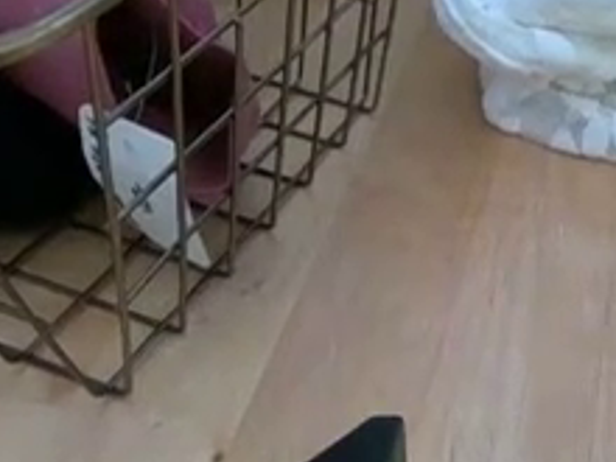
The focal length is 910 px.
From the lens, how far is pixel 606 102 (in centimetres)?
31.4

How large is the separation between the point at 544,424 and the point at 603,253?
0.245ft

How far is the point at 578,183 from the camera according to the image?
1.039 feet

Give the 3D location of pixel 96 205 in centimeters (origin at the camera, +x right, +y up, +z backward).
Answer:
(-6.7, 0.8, -31.7)

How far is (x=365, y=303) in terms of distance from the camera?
278 millimetres

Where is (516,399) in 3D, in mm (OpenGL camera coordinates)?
(58, -47, -246)

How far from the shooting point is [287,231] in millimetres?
304

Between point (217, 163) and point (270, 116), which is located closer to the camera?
point (217, 163)

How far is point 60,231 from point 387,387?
12.1 cm

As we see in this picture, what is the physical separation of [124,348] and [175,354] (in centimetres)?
1.8

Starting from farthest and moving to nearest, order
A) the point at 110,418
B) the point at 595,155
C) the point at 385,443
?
the point at 595,155 → the point at 110,418 → the point at 385,443

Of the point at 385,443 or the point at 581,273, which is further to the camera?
the point at 581,273

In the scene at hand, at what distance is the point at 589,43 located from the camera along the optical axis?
30.2 centimetres

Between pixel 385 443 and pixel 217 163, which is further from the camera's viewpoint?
pixel 217 163

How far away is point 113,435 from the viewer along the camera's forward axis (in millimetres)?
247

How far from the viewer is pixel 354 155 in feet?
1.098

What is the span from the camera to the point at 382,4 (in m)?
0.416

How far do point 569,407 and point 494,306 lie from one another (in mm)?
43

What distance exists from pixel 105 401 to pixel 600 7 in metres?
0.195

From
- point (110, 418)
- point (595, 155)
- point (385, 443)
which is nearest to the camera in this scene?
point (385, 443)

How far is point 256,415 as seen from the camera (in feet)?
0.817

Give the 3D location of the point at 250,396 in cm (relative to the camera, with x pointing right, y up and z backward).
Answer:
(-1.5, -4.5, -25.4)

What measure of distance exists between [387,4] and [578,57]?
13.2cm
